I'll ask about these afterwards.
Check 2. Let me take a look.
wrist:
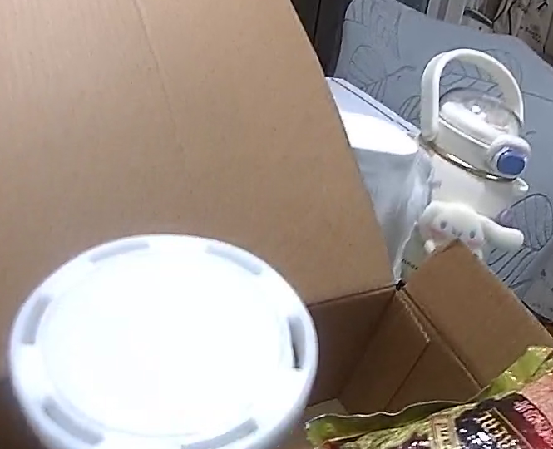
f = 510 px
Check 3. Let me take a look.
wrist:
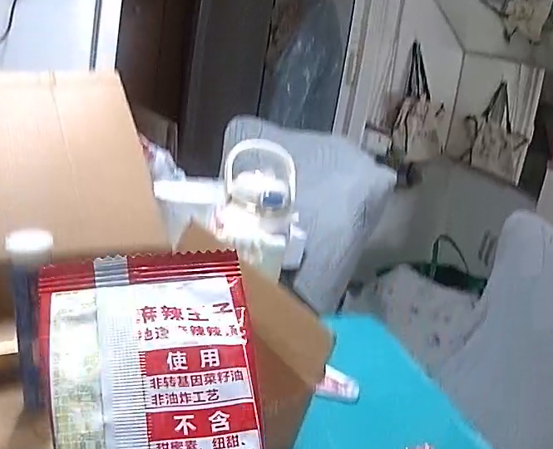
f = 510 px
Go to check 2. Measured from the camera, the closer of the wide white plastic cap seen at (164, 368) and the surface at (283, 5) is the wide white plastic cap seen at (164, 368).
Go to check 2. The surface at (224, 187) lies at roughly 20.3 centimeters from the camera.
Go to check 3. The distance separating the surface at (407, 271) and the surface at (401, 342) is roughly 29.5 centimeters.
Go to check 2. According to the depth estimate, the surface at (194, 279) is 7.5 centimeters from the camera.
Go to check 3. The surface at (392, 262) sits 245.9 centimeters from the camera.
